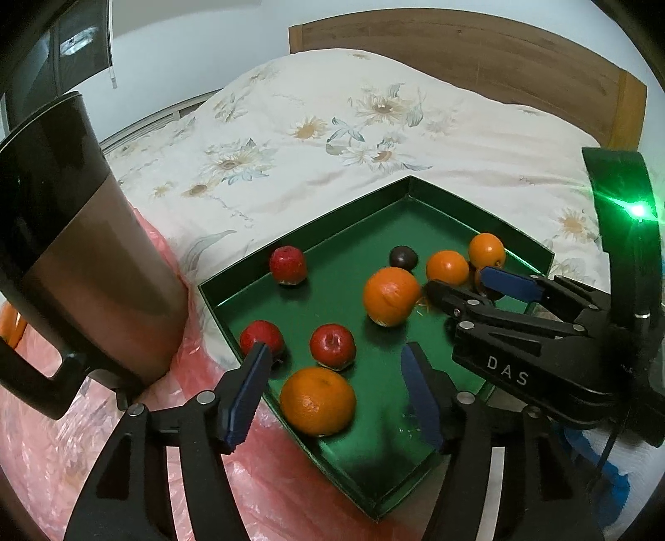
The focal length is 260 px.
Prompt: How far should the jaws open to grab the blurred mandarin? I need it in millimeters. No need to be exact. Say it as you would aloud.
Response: thirty-eight millimetres

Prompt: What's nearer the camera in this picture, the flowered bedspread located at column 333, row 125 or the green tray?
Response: the green tray

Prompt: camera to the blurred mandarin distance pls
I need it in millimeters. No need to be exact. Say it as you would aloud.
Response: one hundred sixty-eight millimetres

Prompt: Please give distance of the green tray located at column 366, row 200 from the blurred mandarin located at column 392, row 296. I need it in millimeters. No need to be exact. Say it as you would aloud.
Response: one hundred fifty-nine millimetres

